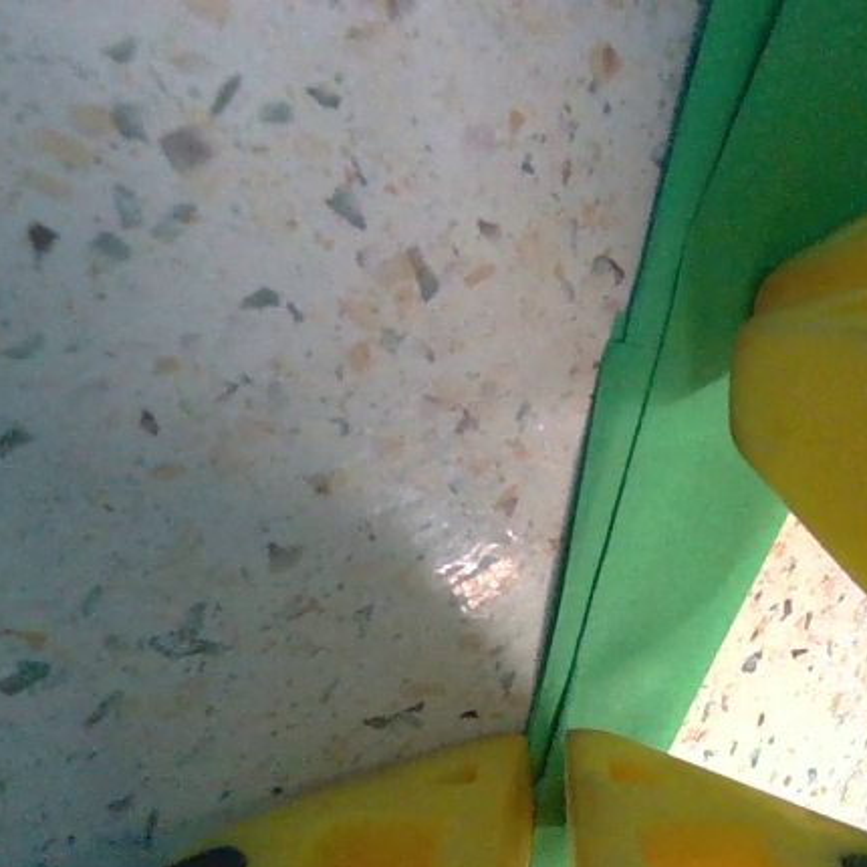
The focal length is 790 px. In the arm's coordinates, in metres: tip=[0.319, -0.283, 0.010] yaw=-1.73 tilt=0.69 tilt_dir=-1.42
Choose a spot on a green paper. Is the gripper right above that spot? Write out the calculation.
Green paper: at (831, 164)
Where the gripper would land: (538, 770)
Gap right in the image ≈ 0.041 m
Gap up in the image ≈ 0.069 m
Image right, in the arm's axes = (cos(yaw), sin(yaw)) = (cos(-1.73), sin(-1.73)) = (-0.159, -0.987)
Image up, in the arm's axes = (-sin(yaw), cos(yaw)) = (0.987, -0.159)
Move = gap right * image right + gap up * image up = 0.041 * (-0.159, -0.987) + 0.069 * (0.987, -0.159) = (0.062, -0.051) m
Goal = tip + move = (0.319, -0.283) + (0.062, -0.051) = (0.381, -0.334) m
Length of the move = sqrt(0.062^2 + (-0.051)^2) = 0.080 m
Lined up (within 0.02 m)? 0.080 >= 0.02, so no
